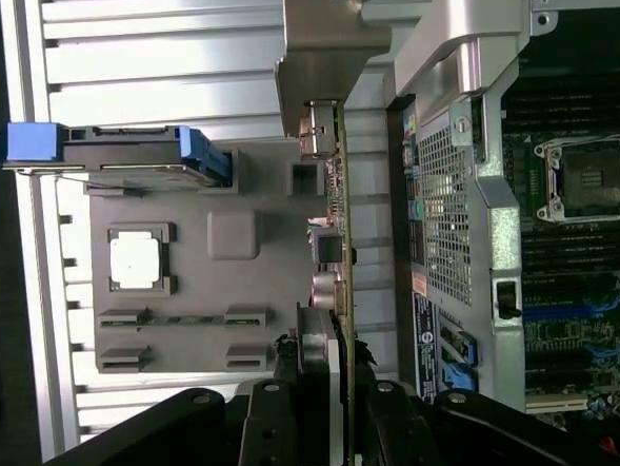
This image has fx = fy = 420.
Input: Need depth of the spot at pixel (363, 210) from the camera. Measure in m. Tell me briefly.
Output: Close to 0.386 metres.
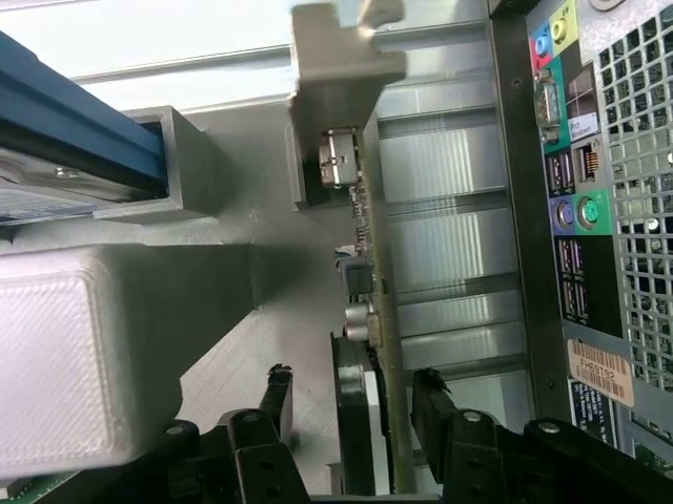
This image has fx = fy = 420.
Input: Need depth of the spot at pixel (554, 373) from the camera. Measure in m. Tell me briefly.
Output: Close to 0.182 metres.
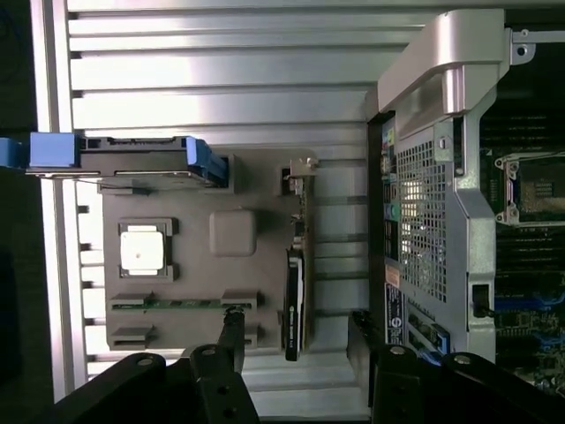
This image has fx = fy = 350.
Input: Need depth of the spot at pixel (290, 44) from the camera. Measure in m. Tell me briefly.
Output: Close to 0.361 metres.
